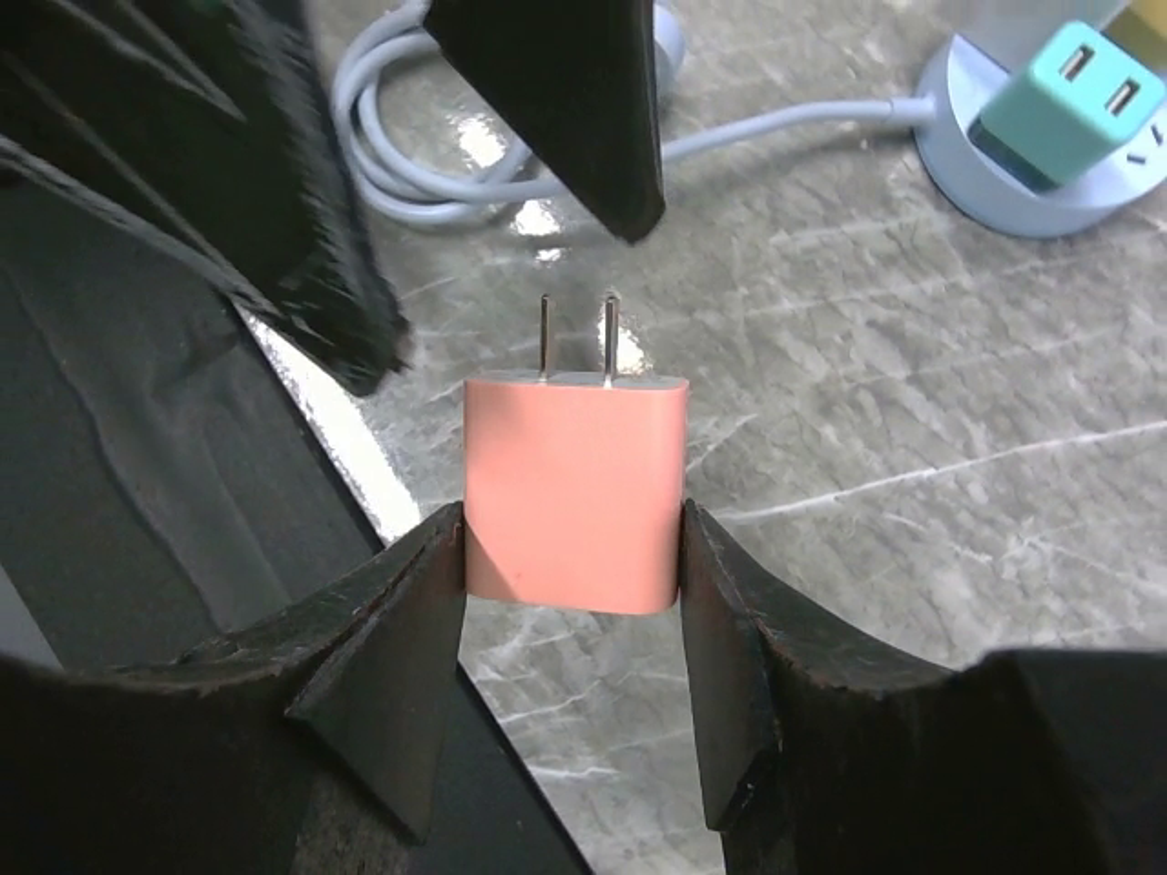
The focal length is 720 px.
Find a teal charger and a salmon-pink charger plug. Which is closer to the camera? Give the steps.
Teal charger: at (1084, 95), depth ≈ 22.6 cm
Salmon-pink charger plug: at (573, 454), depth ≈ 12.7 cm
Compare the depths: 12.7 < 22.6
Answer: salmon-pink charger plug
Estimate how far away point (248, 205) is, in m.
0.091
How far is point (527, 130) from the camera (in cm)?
17.2
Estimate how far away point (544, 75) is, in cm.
16.4
